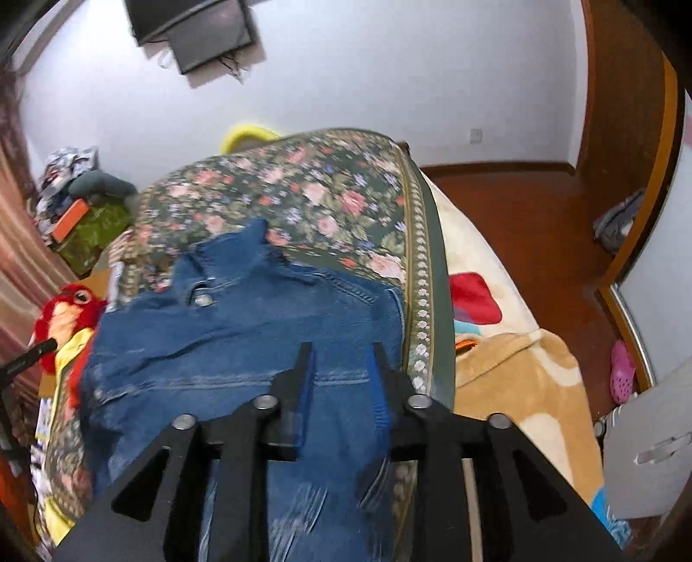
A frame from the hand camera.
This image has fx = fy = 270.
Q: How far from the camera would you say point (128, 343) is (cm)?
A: Point (128, 343) sits about 29.5 cm away.
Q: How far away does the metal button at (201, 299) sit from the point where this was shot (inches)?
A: That's 13.0 in.
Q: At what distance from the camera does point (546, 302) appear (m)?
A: Approximately 0.783 m.
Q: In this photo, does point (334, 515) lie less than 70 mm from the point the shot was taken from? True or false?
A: False.
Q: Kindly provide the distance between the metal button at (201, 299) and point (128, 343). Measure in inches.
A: Somewhere around 5.6 in.
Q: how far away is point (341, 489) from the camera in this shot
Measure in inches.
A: Approximately 7.0 in.
